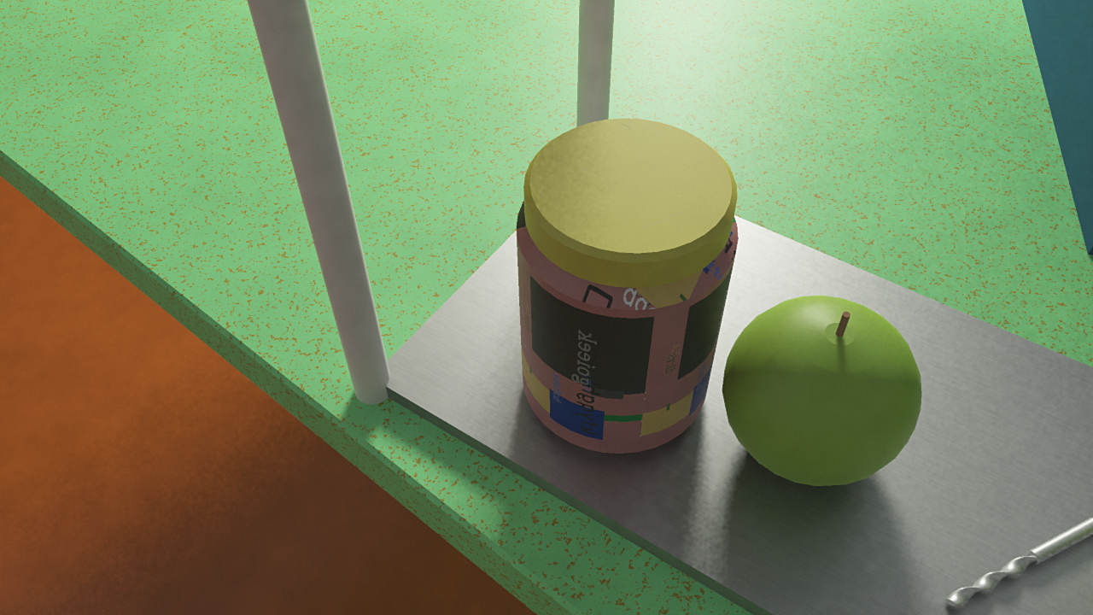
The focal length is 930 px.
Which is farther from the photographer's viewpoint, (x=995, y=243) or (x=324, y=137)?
(x=995, y=243)

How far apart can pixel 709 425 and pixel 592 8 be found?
18.4cm

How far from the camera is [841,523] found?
1.105 ft

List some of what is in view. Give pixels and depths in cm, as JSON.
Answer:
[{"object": "jar", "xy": [623, 281], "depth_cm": 28.2}]

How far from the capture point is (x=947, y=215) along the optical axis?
453mm

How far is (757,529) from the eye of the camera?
13.21 inches

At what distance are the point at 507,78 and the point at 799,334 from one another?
276mm

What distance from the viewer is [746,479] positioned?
0.349 metres

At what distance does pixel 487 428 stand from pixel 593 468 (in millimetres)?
45

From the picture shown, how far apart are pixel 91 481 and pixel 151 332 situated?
0.217 m

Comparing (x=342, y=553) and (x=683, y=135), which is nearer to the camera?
(x=683, y=135)

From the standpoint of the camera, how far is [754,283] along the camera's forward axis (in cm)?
41.4

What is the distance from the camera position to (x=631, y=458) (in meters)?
0.355

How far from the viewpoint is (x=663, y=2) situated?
57.9 centimetres

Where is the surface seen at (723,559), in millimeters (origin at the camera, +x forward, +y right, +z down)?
(328, 62, 88)

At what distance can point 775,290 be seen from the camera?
0.411 meters

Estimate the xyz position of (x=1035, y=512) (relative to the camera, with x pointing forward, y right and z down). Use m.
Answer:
(0.339, 0.177, 0.074)

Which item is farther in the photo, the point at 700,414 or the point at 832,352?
the point at 700,414
